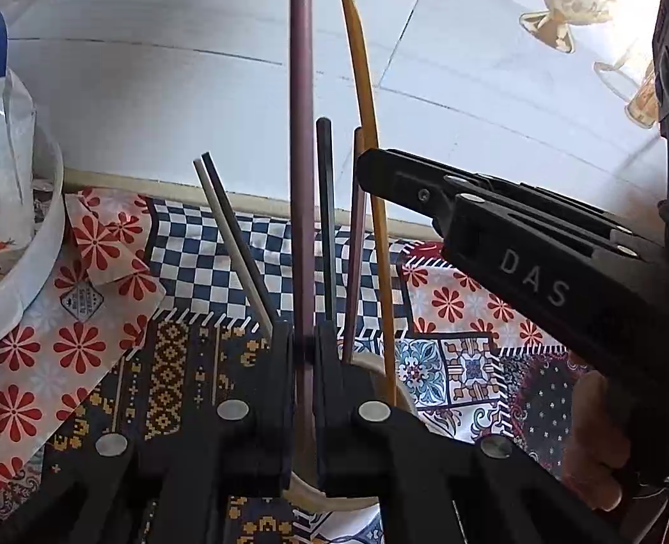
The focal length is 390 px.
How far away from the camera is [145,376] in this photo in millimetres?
261

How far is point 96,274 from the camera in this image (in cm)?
25.2

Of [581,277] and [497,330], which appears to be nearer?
[581,277]

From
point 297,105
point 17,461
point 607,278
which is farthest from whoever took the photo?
point 17,461

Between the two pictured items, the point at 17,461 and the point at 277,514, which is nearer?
the point at 17,461

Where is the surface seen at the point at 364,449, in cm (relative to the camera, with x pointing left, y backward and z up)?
(-0.7, -7.6, -3.7)

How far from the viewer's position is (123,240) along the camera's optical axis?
311 mm

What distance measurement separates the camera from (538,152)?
299 mm

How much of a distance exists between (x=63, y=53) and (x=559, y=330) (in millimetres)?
304

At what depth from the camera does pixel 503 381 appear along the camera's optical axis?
0.358m

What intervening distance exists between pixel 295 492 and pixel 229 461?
0.126 meters

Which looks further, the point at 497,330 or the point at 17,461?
the point at 497,330

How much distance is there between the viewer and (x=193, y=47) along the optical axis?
20.7 centimetres

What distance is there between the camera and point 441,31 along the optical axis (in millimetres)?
209

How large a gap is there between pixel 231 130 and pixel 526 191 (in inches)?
8.32

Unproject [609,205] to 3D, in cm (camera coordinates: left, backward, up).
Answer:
(-31.5, -36.3, 6.7)

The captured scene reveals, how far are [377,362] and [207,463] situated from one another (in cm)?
17.1

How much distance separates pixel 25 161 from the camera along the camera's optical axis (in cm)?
15.4

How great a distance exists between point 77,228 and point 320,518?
275 mm

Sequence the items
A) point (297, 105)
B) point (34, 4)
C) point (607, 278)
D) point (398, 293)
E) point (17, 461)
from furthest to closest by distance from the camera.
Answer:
point (398, 293)
point (17, 461)
point (34, 4)
point (297, 105)
point (607, 278)

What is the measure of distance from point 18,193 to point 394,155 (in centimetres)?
19.2

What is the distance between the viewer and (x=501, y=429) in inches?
13.04

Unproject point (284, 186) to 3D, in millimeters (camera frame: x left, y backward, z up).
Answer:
(42, -322, 71)
